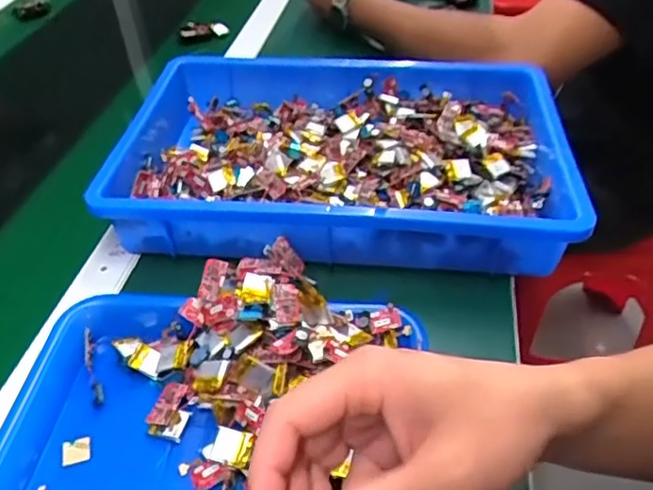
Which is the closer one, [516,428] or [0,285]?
[516,428]

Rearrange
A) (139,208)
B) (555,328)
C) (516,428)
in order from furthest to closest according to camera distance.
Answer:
(555,328)
(139,208)
(516,428)

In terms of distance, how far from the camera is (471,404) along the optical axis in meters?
0.241

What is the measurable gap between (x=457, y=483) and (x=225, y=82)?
481 millimetres

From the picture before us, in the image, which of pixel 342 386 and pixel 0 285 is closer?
pixel 342 386

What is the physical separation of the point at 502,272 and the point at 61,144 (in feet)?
3.939

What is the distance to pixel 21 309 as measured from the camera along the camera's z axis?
145.4 centimetres

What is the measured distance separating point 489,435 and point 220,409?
0.177 metres

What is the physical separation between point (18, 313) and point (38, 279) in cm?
11.0

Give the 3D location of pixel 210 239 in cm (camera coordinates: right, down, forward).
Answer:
(-9.0, -0.4, 46.6)

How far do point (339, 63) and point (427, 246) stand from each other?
0.234 metres

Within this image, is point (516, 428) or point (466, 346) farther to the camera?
point (466, 346)

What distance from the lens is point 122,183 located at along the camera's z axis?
52.6 centimetres

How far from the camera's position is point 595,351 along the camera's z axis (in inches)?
50.34

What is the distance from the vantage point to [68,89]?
133.4 cm

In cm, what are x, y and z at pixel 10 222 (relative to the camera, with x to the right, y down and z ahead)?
(-72.6, -5.1, 137.1)

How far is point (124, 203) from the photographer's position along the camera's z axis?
442 mm

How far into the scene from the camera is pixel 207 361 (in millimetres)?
379

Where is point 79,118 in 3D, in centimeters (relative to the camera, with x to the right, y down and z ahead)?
(-56.7, -29.1, 137.0)

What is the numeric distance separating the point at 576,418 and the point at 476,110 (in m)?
0.378

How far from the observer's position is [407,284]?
1.525ft

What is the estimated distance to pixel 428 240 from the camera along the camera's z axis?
44.1 centimetres

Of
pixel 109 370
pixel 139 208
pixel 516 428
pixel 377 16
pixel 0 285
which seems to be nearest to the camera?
pixel 516 428
